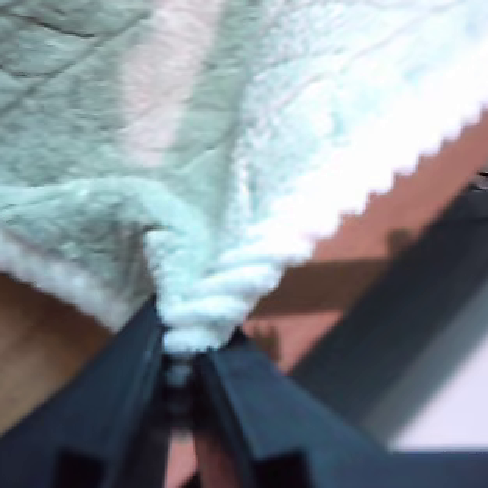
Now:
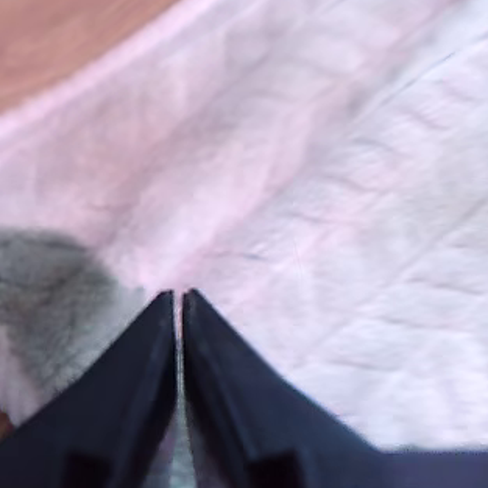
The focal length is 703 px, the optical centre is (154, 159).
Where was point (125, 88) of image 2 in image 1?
out of view
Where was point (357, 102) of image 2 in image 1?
out of view
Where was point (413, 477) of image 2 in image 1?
on the gripper
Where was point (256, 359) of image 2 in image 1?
on the gripper
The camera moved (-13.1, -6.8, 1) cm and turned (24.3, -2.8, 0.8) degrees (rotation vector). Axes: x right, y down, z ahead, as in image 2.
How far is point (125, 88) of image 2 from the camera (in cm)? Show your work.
Match in image 1: out of view, so can't triangulate
Depth ~ 22.2 cm
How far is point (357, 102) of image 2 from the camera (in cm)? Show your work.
Match in image 1: out of view, so can't triangulate
Depth ~ 22.9 cm
